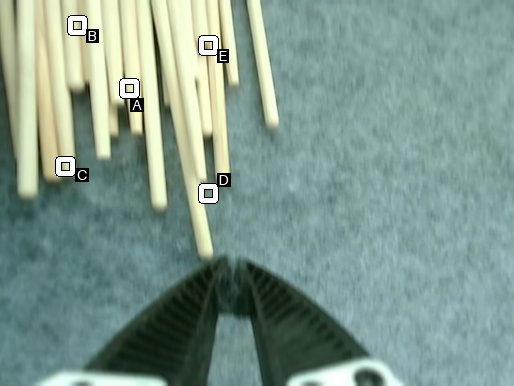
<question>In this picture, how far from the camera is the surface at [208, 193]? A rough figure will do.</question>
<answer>17 centimeters</answer>
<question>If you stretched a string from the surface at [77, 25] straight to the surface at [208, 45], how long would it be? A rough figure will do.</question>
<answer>6 centimeters</answer>
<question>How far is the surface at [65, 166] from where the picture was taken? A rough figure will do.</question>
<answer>15 centimeters</answer>
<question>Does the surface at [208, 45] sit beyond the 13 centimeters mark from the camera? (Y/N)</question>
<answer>Y</answer>
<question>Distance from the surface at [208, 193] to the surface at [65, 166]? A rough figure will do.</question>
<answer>6 centimeters</answer>
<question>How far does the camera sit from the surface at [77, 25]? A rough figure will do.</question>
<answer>16 centimeters</answer>
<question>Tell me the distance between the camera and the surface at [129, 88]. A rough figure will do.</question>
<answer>16 centimeters</answer>
